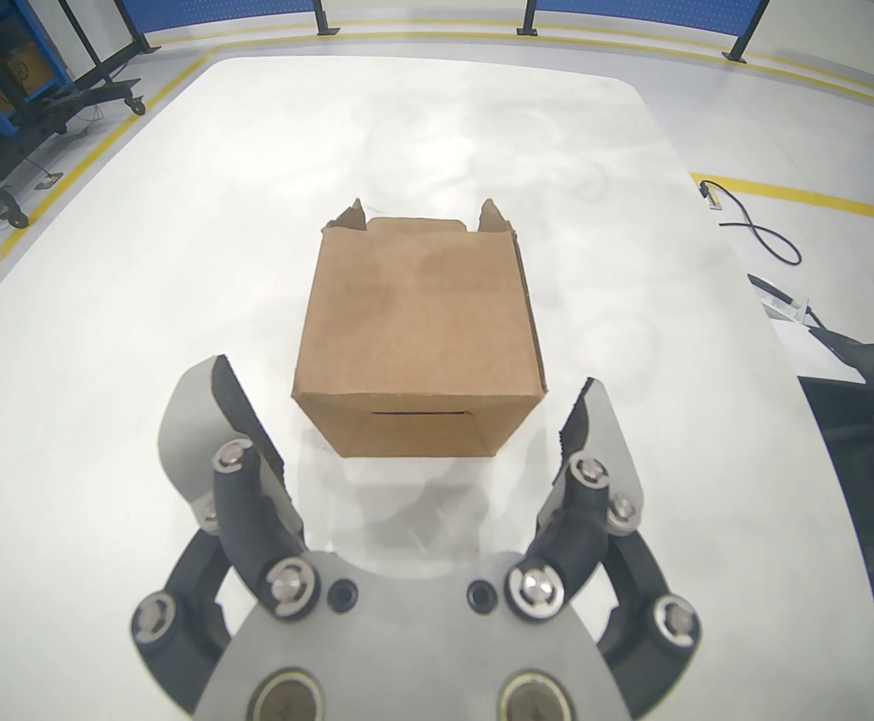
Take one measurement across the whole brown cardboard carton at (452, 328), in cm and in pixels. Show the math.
Actual size ≈ 7.9 cm
Opposite edges: (304, 328), (534, 328)
Apparent size = 534 - 304 = 230 px
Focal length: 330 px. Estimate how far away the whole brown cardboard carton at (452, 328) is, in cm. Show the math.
Distance = focal length * actual size / apparent size = 330 * 7.9 / 230 = 11.3 cm
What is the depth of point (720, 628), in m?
0.132
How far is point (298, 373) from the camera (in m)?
0.103
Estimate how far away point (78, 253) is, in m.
0.247
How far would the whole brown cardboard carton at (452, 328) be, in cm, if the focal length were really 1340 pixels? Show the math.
Distance = focal length * actual size / apparent size = 1340 * 7.9 / 230 = 46.0 cm
